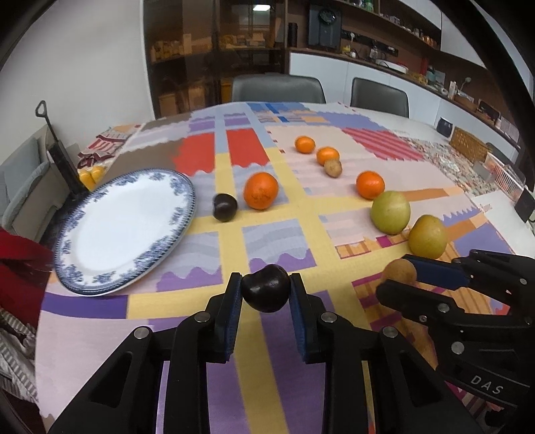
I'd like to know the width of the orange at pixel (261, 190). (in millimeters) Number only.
37
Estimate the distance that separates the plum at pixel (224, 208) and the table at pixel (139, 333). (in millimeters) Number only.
159
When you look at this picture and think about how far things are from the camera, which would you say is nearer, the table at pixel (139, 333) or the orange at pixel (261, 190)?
table
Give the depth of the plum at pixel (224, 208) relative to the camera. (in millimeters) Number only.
209
